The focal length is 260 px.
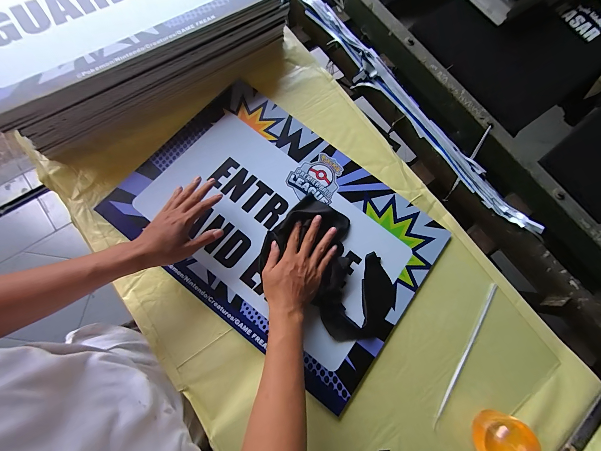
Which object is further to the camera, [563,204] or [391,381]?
[563,204]

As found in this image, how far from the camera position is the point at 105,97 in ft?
1.62

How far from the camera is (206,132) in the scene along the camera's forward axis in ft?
1.88

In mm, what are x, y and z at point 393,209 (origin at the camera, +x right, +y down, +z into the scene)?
(197, -34, 559)

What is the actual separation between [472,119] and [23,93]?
0.88 metres

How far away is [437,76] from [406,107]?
0.430 ft

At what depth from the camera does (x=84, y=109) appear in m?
0.49

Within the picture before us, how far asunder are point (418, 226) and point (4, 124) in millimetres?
762

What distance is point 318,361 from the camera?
18.57 inches

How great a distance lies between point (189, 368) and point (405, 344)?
1.287 feet

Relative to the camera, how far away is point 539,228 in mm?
507

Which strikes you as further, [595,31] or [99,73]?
[595,31]

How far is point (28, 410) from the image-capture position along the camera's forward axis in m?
0.21

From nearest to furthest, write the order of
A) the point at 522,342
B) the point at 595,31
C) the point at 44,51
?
the point at 44,51
the point at 522,342
the point at 595,31

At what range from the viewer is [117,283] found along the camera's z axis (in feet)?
1.56

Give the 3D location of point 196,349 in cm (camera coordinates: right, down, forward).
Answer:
(-18.3, 21.9, 46.6)

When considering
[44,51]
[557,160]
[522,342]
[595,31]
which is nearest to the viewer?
[44,51]

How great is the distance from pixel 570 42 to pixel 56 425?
51.93 inches

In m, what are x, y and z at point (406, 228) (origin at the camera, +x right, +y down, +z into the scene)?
(0.221, 0.005, 0.552)

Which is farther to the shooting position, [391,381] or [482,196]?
[482,196]

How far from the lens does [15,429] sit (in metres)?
0.19

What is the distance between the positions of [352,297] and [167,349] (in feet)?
1.13

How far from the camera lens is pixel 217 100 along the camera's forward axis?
1.967 feet
